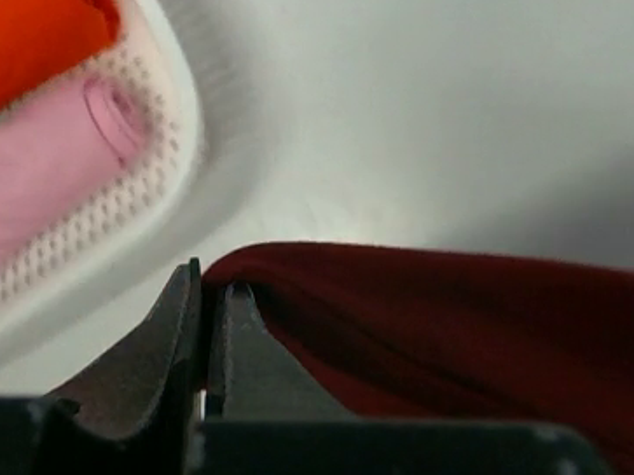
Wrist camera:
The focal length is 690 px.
Question: Depth-wise, how much farther is pixel (517, 123) than pixel (269, 376)?
(1) 7 centimetres
(2) 3 centimetres
(3) 15 centimetres
(4) 33 centimetres
Answer: 4

Question: Camera distance of pixel (371, 96)?
(1) 30 centimetres
(2) 43 centimetres
Answer: 2

Question: Checking: how far is pixel (510, 205) from my camera right now?
(1) 42 centimetres
(2) 69 centimetres
Answer: 1

Question: What's the range from the camera to pixel (23, 2)?
(1) 41 centimetres
(2) 10 centimetres
(3) 5 centimetres
(4) 20 centimetres
Answer: 1

Question: Pixel (21, 81): more than 100 centimetres from the lens or not?
(1) Yes
(2) No
Answer: 2

